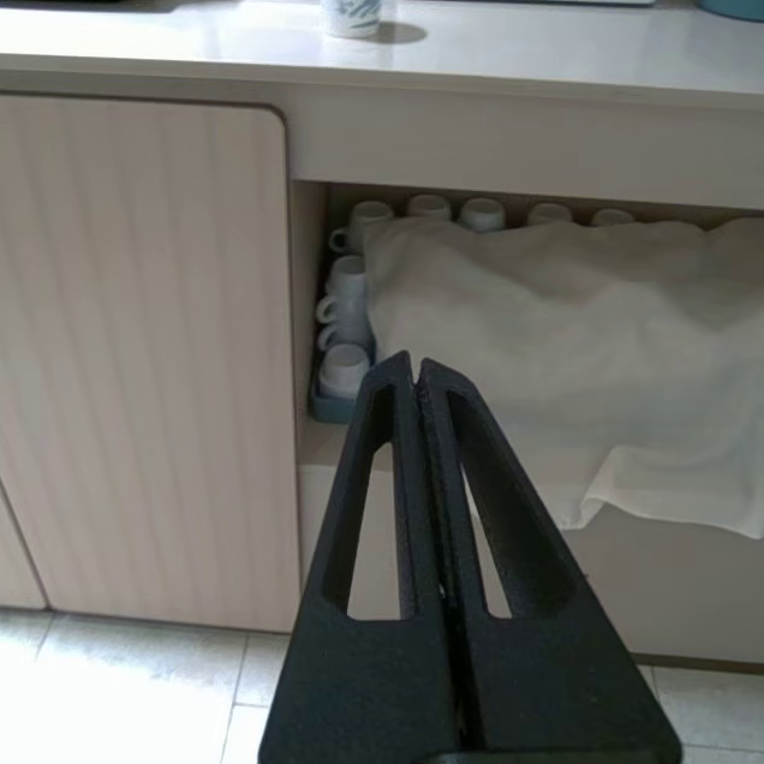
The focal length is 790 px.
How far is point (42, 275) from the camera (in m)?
0.82
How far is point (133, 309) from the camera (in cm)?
83.4
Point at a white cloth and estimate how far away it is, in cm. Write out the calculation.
Location: (648, 358)
Opposite edges: (651, 519), (653, 222)
Size in the image = √((653 − 651)² + (519 − 222)²) = 297 px
Actual size ≈ 38.3 cm
Distance = focal length × actual size ÷ size in the image = 790 × 38.3 ÷ 297 = 101.9 cm
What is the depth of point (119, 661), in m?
1.21
